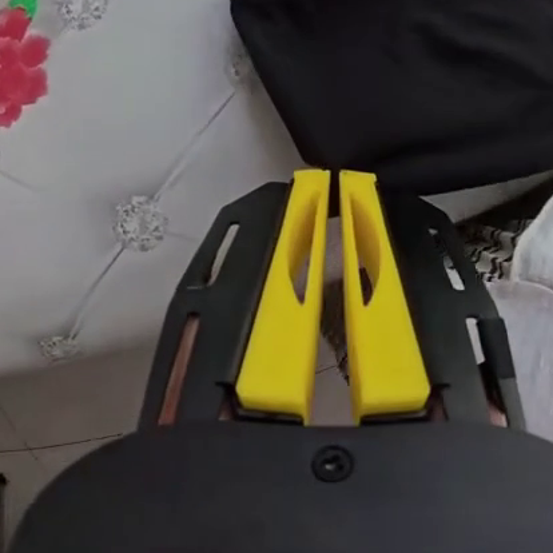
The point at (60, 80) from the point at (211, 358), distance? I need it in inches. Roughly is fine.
9 in

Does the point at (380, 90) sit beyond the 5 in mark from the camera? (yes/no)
Yes

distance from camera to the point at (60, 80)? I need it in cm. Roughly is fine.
21 cm

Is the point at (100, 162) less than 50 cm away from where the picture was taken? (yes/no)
Yes

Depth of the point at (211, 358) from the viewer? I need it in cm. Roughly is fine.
8 cm

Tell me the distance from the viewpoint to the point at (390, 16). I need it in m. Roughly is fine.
0.22 m

